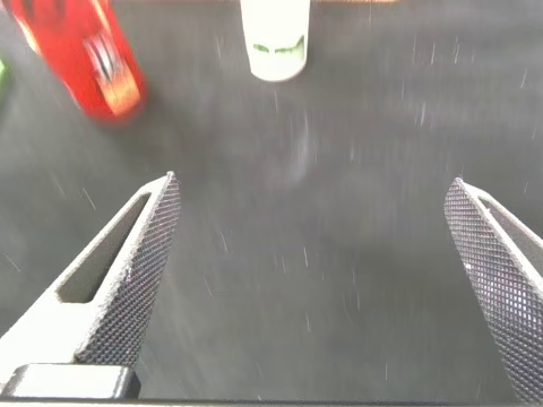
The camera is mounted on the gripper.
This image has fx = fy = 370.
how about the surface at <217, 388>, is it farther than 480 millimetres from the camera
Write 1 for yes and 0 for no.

0

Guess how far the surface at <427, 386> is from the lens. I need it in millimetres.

~198 millimetres.

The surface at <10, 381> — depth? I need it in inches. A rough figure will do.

~3 inches.

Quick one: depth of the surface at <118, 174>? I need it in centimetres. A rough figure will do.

~28 centimetres.

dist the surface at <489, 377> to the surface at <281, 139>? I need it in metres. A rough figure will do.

~0.20 metres.

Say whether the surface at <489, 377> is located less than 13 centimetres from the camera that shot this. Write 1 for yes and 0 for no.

0

